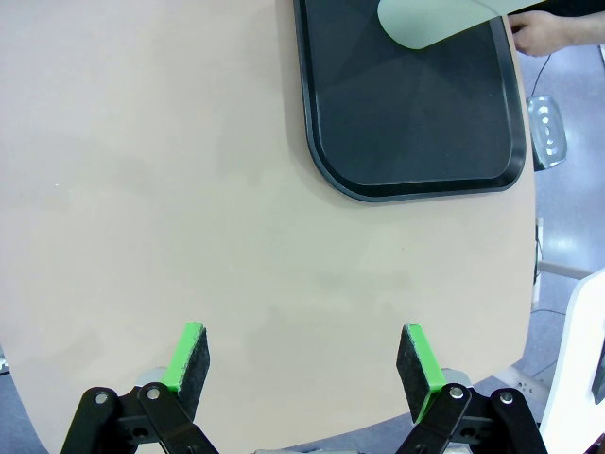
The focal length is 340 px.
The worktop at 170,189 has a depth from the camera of 26 cm.
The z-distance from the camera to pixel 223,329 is 28 cm.
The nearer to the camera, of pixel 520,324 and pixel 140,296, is pixel 140,296.
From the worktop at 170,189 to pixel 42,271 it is 14 cm.
